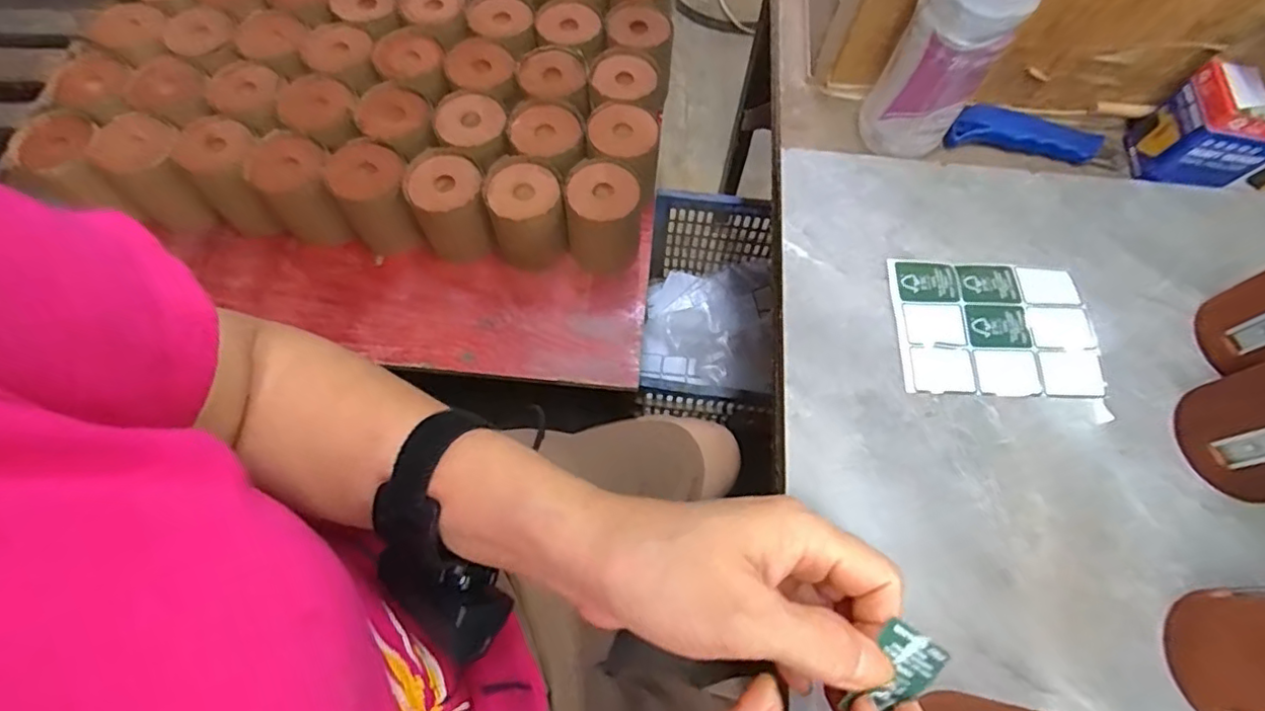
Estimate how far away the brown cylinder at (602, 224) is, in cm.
68.9
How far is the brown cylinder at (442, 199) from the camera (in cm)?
68.2
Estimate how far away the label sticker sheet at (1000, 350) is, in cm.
41.9
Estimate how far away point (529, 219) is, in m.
0.646
